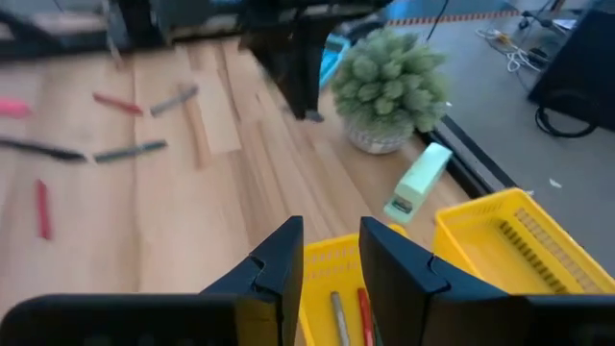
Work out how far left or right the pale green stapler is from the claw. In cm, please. 10.8 cm to the right
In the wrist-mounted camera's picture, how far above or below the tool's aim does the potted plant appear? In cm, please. 2.7 cm up
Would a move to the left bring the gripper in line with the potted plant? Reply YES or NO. NO
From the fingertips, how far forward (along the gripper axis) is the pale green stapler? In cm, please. 21.4 cm
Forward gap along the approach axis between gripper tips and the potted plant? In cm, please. 25.2 cm
